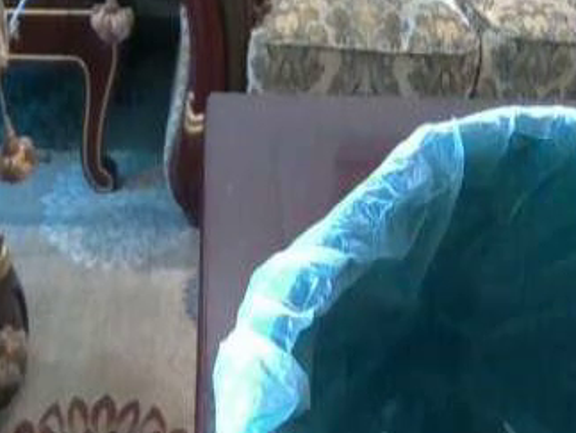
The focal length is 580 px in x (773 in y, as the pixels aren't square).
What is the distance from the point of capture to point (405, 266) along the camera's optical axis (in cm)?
22.2

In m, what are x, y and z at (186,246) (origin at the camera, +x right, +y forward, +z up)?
(-0.264, 1.481, -0.058)

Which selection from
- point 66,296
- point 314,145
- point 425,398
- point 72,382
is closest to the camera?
point 425,398

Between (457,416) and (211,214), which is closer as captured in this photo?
(457,416)

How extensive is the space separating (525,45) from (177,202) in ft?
2.763

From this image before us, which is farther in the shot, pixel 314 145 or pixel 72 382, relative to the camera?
pixel 72 382

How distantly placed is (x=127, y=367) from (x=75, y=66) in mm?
598

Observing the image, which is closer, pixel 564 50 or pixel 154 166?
pixel 564 50

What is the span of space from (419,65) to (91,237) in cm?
86.0

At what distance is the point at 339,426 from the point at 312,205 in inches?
21.52

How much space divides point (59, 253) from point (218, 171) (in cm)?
78.4

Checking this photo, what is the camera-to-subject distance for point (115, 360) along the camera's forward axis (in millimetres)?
1222

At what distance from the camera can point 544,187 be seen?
0.755 ft

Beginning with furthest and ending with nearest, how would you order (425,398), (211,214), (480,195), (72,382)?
(72,382) → (211,214) → (425,398) → (480,195)

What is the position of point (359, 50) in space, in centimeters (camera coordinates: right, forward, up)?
(15.1, 132.8, 26.9)

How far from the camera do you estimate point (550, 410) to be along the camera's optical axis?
0.277m

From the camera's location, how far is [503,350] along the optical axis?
27.0 centimetres

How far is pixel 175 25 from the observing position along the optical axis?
1439mm

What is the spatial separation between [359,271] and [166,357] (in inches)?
43.92

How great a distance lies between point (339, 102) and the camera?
0.979 meters

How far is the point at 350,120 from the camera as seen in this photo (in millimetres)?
945

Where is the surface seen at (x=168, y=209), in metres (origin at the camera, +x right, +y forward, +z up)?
(-0.330, 1.573, 0.016)

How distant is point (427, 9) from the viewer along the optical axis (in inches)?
54.89
